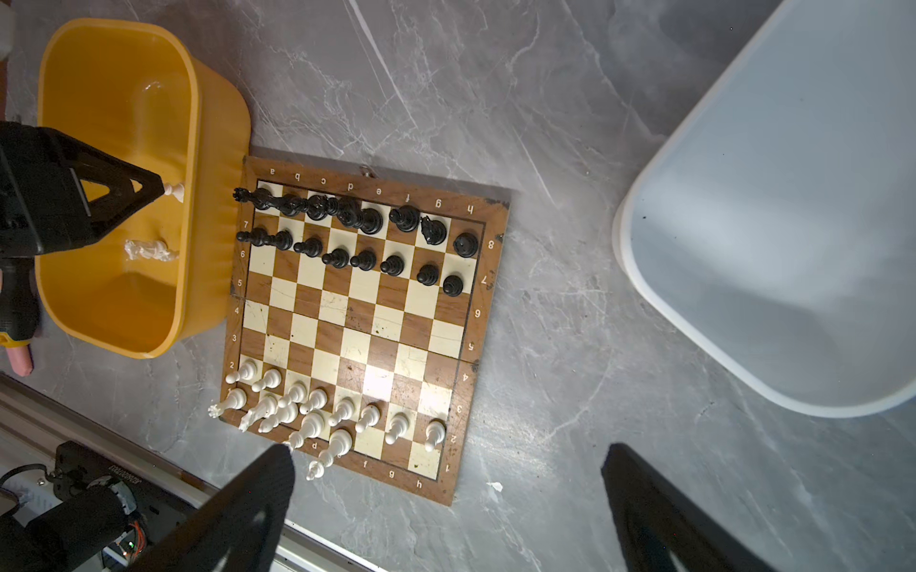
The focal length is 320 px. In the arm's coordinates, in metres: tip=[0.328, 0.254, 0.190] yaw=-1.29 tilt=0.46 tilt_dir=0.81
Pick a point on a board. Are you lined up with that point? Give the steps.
Board: at (357, 341)
Where the gripper would land: (496, 327)
Error right in the image: about -0.116 m
Error up in the image: about -0.013 m
Image right, in the arm's axes = (cos(yaw), sin(yaw)) = (cos(-1.29), sin(-1.29)) = (0.277, -0.961)
Image up, in the arm's axes = (-sin(yaw), cos(yaw)) = (0.961, 0.277)
Move = error right * image right + error up * image up = -0.116 * (0.277, -0.961) + (-0.013) * (0.961, 0.277) = (-0.045, 0.108) m
Target = tip + move = (0.328, 0.254) + (-0.045, 0.108) = (0.283, 0.362) m
Length of the move = sqrt((-0.045)^2 + 0.108^2) = 0.117 m
Lined up (within 0.02 m)? 0.117 >= 0.02, so no
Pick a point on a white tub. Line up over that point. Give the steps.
White tub: at (768, 223)
Where the gripper would land: (496, 327)
Error right in the image: about 0.181 m
Error up in the image: about 0.076 m
Image right, in the arm's axes = (cos(yaw), sin(yaw)) = (cos(-1.29), sin(-1.29)) = (0.277, -0.961)
Image up, in the arm's axes = (-sin(yaw), cos(yaw)) = (0.961, 0.277)
Move = error right * image right + error up * image up = 0.181 * (0.277, -0.961) + 0.076 * (0.961, 0.277) = (0.123, -0.153) m
Target = tip + move = (0.328, 0.254) + (0.123, -0.153) = (0.451, 0.101) m
Length of the move = sqrt(0.123^2 + (-0.153)^2) = 0.196 m
Lined up already (within 0.02 m)? 0.196 >= 0.02, so no
